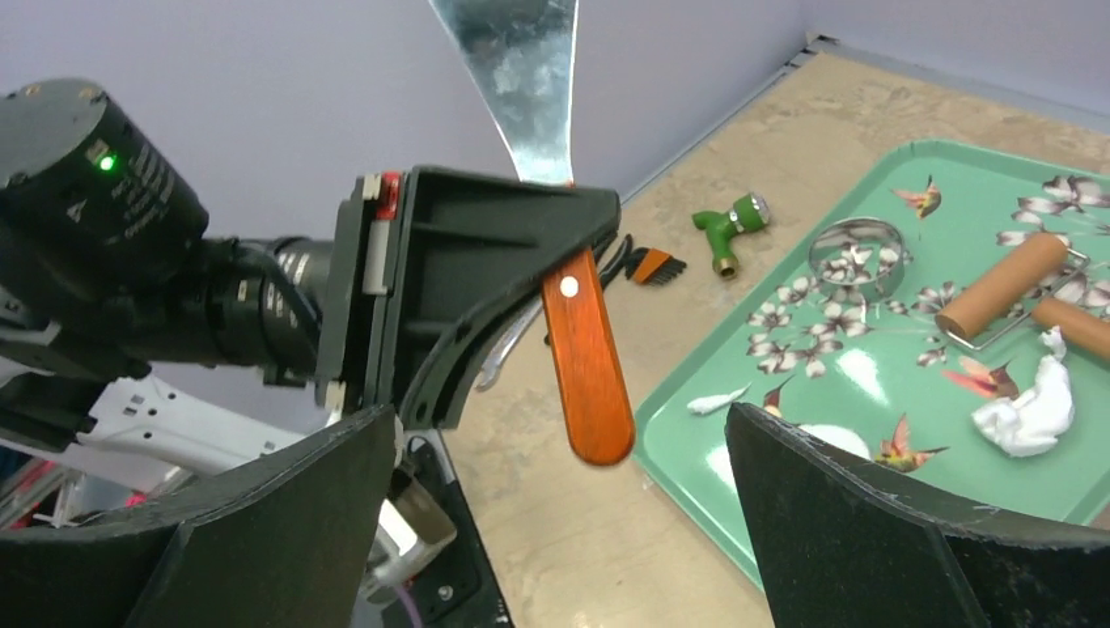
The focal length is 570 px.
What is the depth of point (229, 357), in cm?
23.2
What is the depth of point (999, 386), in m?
0.434
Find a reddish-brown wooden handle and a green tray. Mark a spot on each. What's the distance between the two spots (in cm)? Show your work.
Reddish-brown wooden handle: at (584, 347), depth ≈ 22.0 cm
Green tray: at (868, 378), depth ≈ 48.6 cm
Gap across the image ≈ 25.6 cm
Depth gap = 48.6 − 22.0 = 26.6 cm
Straight-line distance = √(gap across the image² + depth gap²) = √(25.6² + 26.6²) = 36.9 cm
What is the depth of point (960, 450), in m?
0.424
